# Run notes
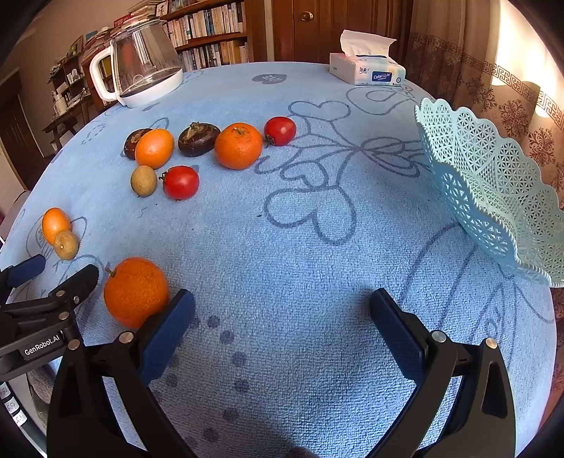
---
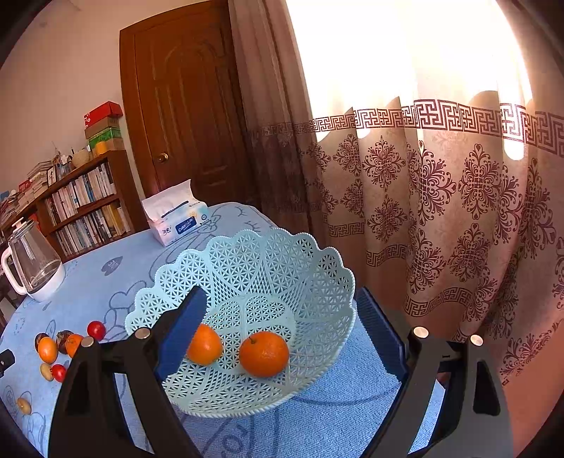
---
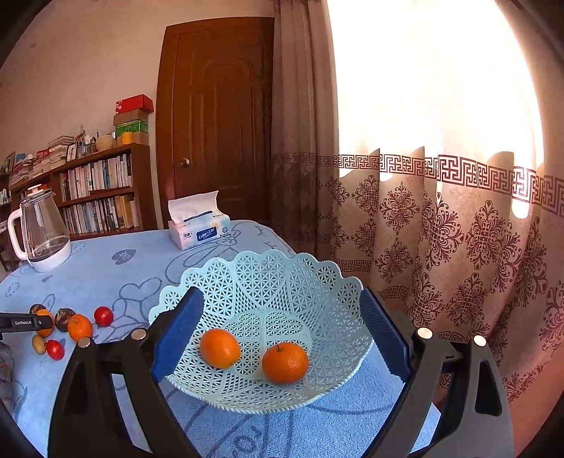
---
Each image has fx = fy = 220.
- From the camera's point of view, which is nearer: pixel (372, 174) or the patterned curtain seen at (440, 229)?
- the patterned curtain seen at (440, 229)
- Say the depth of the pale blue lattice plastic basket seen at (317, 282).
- 26.0 centimeters
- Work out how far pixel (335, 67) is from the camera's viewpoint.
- 63.2 centimeters
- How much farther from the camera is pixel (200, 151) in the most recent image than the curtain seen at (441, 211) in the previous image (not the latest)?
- 100.0 centimeters
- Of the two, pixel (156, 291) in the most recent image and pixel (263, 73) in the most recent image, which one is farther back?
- pixel (263, 73) in the most recent image
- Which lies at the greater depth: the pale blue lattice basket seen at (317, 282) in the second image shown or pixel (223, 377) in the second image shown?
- the pale blue lattice basket seen at (317, 282) in the second image shown
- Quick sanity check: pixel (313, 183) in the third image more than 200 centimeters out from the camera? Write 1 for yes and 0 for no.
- 0
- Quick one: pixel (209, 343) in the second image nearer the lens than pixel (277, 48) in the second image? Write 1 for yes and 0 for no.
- 1
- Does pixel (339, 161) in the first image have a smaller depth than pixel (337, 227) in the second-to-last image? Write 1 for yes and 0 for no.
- 1
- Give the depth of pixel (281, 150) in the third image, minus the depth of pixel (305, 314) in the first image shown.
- 97.4 centimeters
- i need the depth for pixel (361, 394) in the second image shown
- 11.9 centimeters
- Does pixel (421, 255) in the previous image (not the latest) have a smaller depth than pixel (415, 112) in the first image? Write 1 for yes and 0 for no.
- 0
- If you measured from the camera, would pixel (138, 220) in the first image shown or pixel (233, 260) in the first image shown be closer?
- pixel (233, 260) in the first image shown
